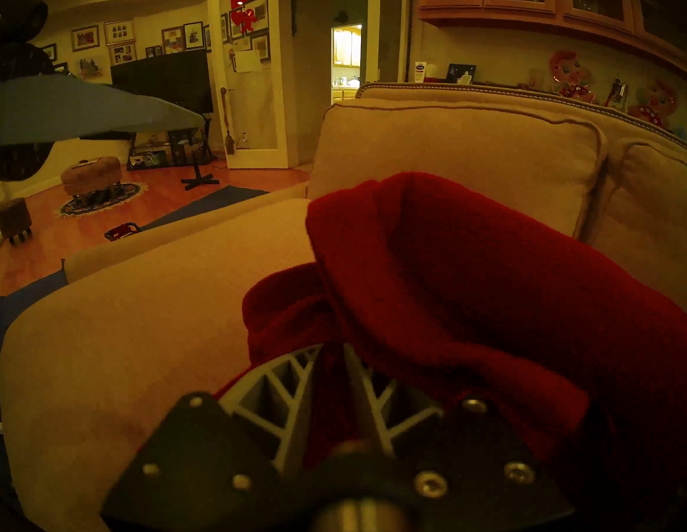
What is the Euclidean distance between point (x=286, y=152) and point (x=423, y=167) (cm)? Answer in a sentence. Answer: The Euclidean distance from point (x=286, y=152) to point (x=423, y=167) measures 306 centimetres.
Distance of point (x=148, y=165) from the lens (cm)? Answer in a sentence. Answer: The camera is separated from point (x=148, y=165) by 366 centimetres.
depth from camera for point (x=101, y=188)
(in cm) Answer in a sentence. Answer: Point (x=101, y=188) has a depth from the camera of 256 centimetres.
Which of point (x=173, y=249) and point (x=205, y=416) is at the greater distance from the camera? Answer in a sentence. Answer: In this photo, of point (x=173, y=249) and point (x=205, y=416), the more distant one is point (x=173, y=249).
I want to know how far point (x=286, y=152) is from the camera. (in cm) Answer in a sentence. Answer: The depth at point (x=286, y=152) is 327 centimetres.
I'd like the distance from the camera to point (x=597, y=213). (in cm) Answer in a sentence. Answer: In camera coordinates, point (x=597, y=213) has a depth of 43 centimetres.
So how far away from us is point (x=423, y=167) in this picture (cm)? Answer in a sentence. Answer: Measured from the camera, point (x=423, y=167) is 55 centimetres away.
